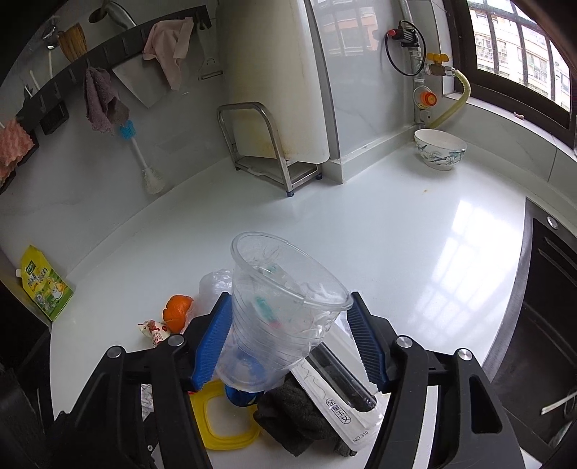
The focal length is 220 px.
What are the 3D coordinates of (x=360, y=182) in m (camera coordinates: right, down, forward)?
(0.125, -0.113, 0.369)

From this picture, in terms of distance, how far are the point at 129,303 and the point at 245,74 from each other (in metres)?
0.424

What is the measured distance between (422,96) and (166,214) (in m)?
0.628

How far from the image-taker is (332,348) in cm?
15.3

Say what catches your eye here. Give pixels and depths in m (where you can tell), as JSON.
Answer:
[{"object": "yellow lid ring", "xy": [224, 426]}, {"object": "white counter", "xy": [396, 234], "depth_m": 0.271}]

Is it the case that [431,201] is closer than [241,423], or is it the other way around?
[241,423]

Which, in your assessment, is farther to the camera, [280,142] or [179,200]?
[179,200]

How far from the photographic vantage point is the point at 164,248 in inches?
14.02

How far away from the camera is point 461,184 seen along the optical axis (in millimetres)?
315

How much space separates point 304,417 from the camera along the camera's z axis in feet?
0.356

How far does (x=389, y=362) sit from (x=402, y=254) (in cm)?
21.1

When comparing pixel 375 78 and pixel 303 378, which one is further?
pixel 375 78

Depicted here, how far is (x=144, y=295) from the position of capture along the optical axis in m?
0.288

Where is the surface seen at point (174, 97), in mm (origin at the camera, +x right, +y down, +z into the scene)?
(-236, -303, 332)

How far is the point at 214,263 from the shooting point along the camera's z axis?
0.995ft

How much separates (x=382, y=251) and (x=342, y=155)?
19.4 cm

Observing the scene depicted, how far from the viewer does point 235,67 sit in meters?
0.297

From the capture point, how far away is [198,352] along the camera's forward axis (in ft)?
0.229
